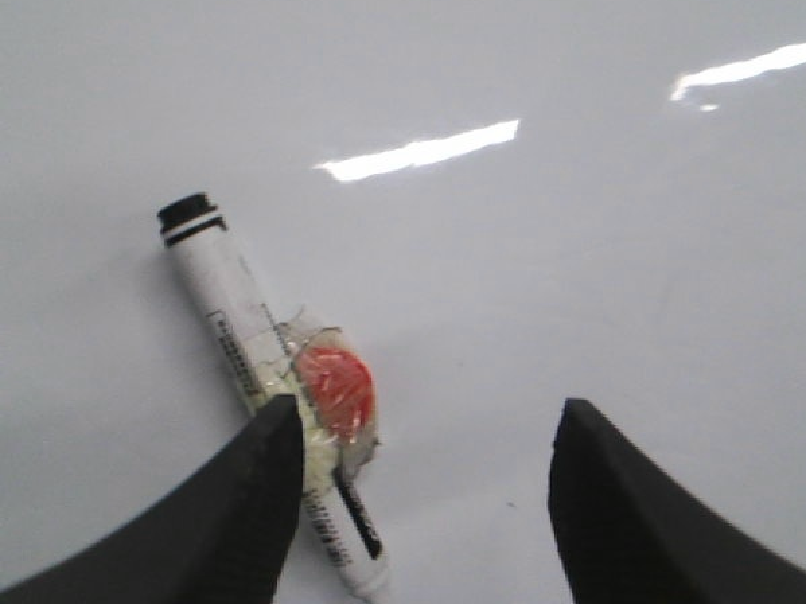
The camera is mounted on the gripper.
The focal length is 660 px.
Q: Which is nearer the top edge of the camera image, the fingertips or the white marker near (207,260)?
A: the white marker near (207,260)
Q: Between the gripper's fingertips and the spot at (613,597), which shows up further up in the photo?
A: the gripper's fingertips
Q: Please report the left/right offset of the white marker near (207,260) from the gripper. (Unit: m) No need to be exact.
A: 0.05 left
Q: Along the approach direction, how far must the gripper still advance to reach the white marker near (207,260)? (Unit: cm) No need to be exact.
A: 6
